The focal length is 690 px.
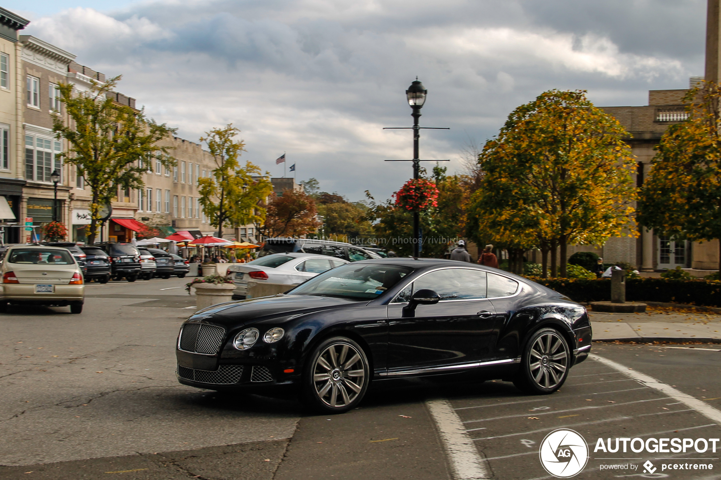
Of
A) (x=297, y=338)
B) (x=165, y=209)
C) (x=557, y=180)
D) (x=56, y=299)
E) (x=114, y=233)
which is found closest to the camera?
(x=297, y=338)

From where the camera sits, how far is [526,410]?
675 centimetres

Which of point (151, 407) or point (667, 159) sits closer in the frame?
point (151, 407)

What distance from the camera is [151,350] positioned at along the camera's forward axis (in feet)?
35.1

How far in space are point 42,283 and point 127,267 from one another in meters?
18.5

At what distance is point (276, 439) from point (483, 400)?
2663 millimetres

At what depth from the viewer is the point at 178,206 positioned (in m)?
68.6

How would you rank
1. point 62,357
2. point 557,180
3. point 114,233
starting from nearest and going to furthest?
point 62,357 → point 557,180 → point 114,233

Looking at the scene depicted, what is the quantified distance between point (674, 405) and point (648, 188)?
47.5 ft

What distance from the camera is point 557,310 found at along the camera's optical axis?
7809 millimetres

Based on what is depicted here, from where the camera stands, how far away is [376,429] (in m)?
5.84

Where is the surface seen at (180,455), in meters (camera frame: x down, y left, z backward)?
(1.55, 1.30, -4.98)

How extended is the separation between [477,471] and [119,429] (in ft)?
9.69

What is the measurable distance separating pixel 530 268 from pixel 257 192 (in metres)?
36.4

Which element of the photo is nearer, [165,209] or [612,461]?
[612,461]

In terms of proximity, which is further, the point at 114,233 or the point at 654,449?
the point at 114,233

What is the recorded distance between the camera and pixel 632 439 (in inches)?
223

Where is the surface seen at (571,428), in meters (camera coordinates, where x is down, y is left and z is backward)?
(1.65, -1.85, -6.04)

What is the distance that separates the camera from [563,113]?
1986 centimetres

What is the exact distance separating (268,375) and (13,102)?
39.6 m

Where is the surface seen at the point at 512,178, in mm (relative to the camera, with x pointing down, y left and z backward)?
(-1764, -4362, -19781)

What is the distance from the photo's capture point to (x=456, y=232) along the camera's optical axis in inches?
1403

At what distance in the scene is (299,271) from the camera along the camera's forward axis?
16844 millimetres
